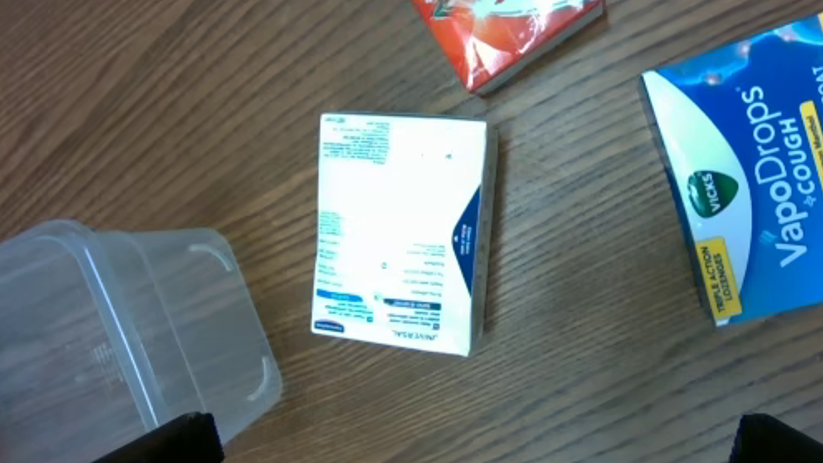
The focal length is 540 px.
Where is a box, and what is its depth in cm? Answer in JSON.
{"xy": [765, 108], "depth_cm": 21.5}
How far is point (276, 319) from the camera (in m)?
0.316
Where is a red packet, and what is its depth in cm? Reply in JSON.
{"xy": [503, 0], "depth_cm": 23.3}
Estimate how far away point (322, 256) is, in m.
0.259
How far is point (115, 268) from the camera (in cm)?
23.0
